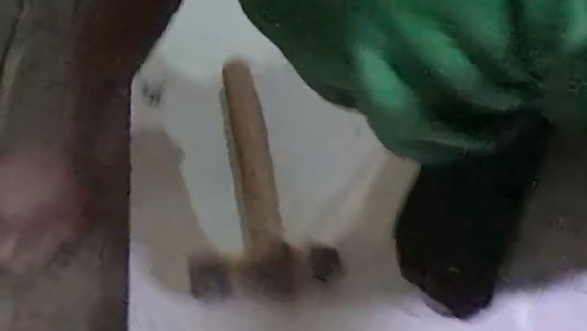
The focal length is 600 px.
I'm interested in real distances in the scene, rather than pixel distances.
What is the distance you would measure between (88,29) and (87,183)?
0.721 ft

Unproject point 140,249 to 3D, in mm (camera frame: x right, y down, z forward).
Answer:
(-153, 84, 592)

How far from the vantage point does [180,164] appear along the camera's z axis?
2.084ft

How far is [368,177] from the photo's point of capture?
604 mm

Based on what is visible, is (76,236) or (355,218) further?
(76,236)

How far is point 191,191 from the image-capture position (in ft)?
2.10

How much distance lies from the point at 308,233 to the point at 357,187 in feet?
0.23

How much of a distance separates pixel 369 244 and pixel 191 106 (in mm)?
241

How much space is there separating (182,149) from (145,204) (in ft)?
0.23

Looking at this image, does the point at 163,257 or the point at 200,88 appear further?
the point at 200,88

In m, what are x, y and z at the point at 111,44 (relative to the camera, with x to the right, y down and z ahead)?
(-0.174, -0.115, 0.567)

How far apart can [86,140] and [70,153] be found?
2.9 cm

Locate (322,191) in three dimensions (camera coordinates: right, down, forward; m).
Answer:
(0.029, 0.026, 0.593)

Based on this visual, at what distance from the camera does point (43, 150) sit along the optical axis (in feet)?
1.90

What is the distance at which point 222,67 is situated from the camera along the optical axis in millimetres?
665

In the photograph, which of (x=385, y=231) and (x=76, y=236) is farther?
(x=76, y=236)

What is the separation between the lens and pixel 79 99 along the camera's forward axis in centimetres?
60.8

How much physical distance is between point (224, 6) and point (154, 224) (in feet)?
0.82

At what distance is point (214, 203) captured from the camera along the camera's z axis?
2.165 ft

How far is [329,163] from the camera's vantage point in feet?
1.99

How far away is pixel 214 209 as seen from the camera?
657mm
